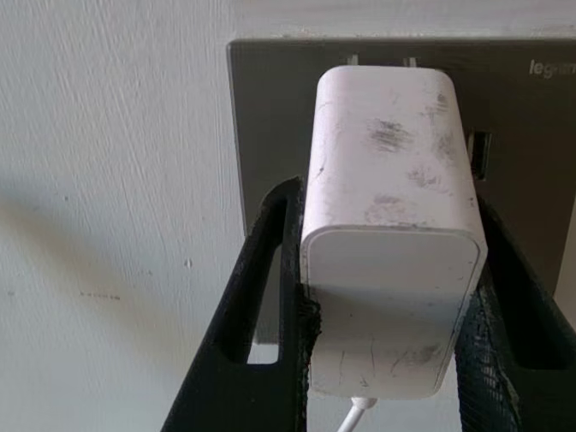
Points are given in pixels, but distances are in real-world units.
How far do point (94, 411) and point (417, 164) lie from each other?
0.504 ft

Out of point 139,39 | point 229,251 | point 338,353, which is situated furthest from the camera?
point 229,251

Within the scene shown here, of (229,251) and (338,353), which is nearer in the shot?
(338,353)

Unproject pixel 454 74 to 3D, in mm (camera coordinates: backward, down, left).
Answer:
(-123, -32, -37)

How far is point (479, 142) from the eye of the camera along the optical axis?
5.10 inches

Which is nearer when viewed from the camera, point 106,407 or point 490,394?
point 490,394

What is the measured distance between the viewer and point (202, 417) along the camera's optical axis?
0.235 feet

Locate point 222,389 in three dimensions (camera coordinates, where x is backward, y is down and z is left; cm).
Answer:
(-7.5, 2.3, 0.9)

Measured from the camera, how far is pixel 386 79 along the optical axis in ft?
0.36

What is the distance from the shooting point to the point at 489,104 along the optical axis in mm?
125

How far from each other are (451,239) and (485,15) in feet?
0.21

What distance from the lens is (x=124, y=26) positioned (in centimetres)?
13.7

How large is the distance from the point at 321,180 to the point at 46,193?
98 mm

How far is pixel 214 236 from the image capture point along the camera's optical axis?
0.521ft

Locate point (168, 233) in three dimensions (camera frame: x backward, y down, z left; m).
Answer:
(-0.160, 0.005, 0.034)

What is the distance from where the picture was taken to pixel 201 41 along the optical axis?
13.6 centimetres

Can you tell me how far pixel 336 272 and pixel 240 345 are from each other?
0.02 meters

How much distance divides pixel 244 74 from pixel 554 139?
0.07m

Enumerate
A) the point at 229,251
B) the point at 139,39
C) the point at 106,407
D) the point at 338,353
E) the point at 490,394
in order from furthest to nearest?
the point at 106,407 > the point at 229,251 > the point at 139,39 > the point at 338,353 > the point at 490,394

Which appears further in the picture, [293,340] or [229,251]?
[229,251]

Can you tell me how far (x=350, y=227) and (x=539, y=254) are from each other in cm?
7.8

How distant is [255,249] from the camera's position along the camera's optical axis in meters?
0.10

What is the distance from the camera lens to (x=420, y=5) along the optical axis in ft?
0.41
